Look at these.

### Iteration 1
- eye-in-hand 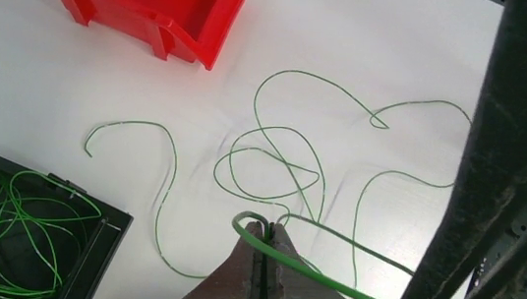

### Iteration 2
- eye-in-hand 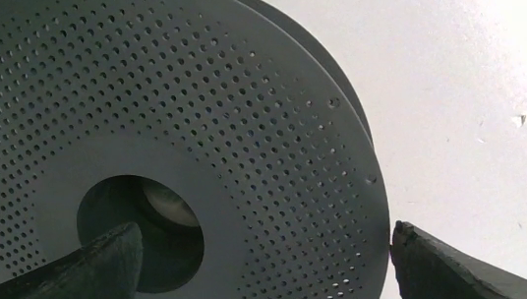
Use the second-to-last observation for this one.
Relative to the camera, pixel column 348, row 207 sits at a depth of 436 millimetres.
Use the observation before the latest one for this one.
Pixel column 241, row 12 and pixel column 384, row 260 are 310 millimetres apart.
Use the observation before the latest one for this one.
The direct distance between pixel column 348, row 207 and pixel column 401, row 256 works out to 75 millimetres.
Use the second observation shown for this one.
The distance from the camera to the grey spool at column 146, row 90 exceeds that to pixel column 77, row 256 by 43 millimetres.
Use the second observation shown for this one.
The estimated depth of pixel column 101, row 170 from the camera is 163 millimetres.
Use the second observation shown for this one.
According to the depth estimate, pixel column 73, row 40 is 148 millimetres from the camera.
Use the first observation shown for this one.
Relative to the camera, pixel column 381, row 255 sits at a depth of 426 millimetres.
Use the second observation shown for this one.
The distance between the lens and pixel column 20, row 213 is 176 millimetres.
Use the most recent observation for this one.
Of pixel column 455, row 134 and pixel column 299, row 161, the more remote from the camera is pixel column 455, row 134.
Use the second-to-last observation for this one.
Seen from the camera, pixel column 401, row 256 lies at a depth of 428 millimetres.
